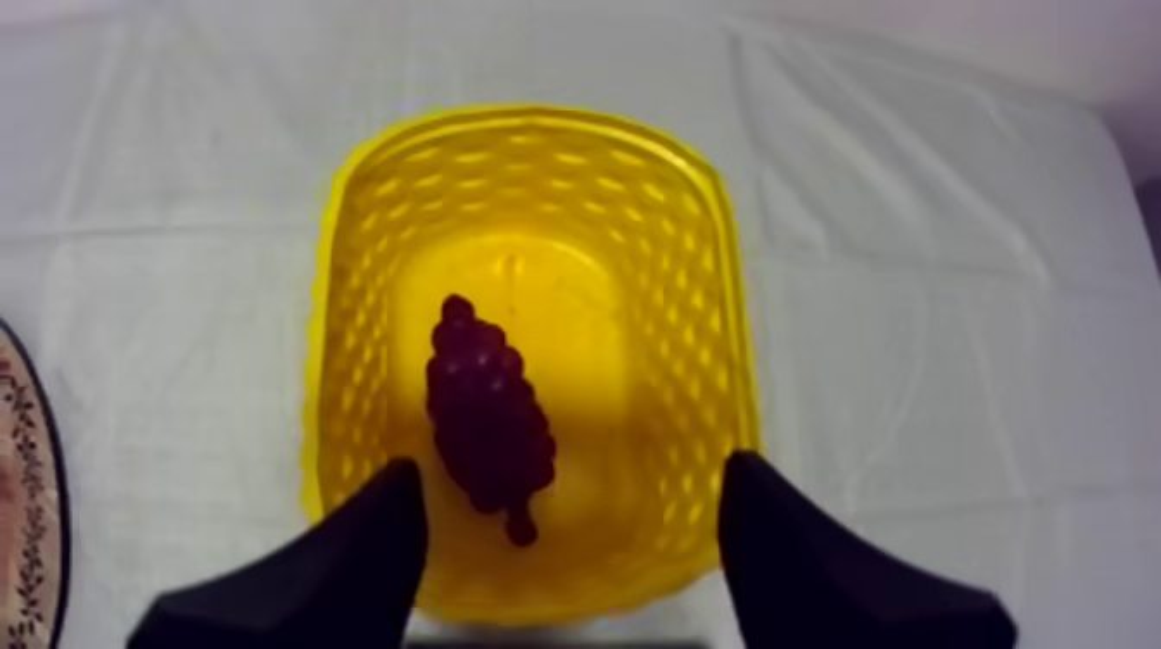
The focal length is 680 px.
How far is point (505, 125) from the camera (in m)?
0.290
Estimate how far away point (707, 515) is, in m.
0.281
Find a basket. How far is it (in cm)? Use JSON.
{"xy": [517, 126], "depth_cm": 29.3}
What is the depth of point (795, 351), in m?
0.394
